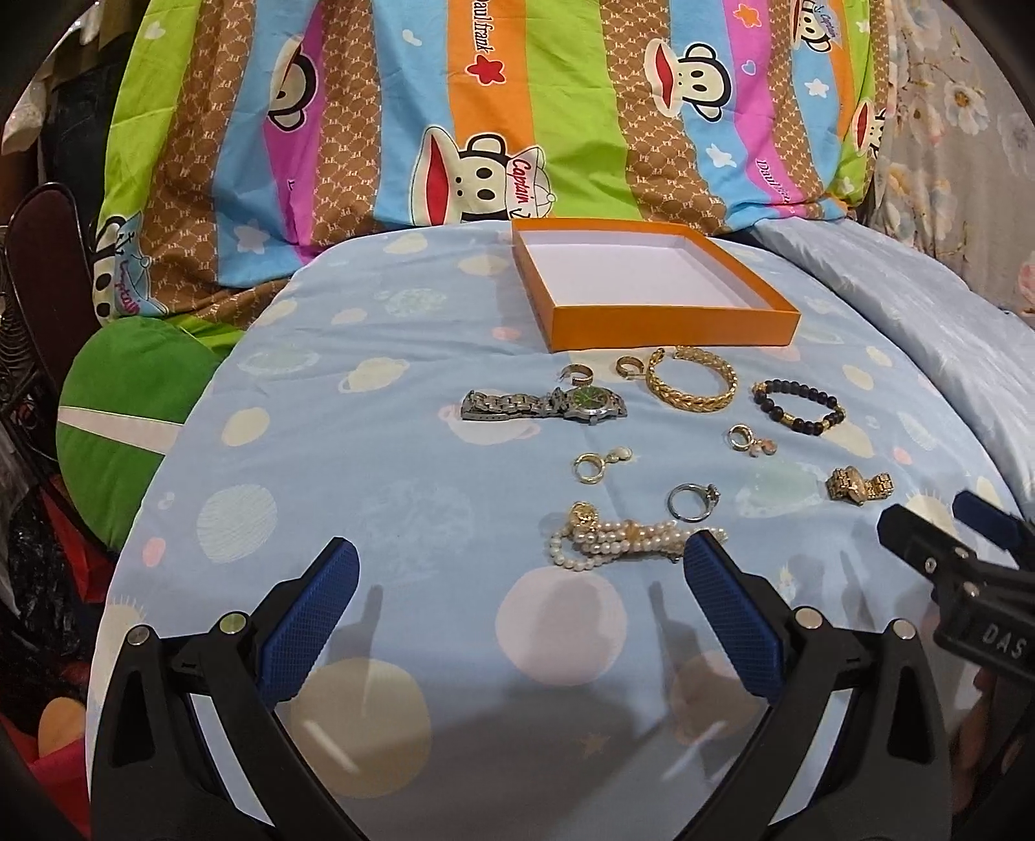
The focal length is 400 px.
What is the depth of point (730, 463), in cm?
17.9
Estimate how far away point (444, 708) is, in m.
0.103
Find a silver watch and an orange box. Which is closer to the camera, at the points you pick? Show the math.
Silver watch: at (587, 404), depth ~ 20.3 cm
Orange box: at (601, 281), depth ~ 32.9 cm
Compare the depths: 20.3 < 32.9
Closer: silver watch
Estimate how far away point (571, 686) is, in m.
0.109
